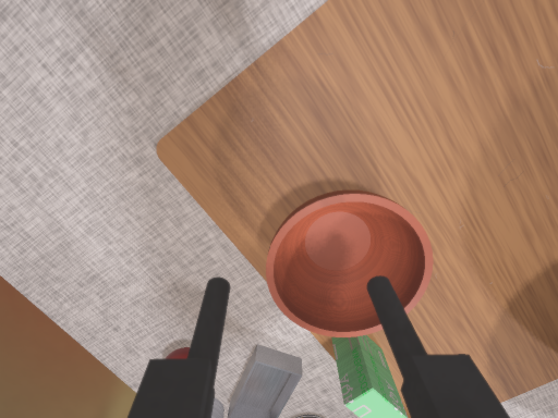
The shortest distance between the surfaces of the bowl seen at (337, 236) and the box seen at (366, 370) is 2.9 cm.
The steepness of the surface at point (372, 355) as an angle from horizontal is 90°.
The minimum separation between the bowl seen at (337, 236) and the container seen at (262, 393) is 7.5 cm.
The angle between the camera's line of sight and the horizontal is 69°.
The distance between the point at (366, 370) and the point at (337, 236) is 9.9 cm.
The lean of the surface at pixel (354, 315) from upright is 16°.
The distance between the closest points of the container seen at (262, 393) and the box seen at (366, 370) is 3.8 cm.
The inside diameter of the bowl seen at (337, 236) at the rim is 9.7 cm.
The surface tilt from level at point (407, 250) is 66°.
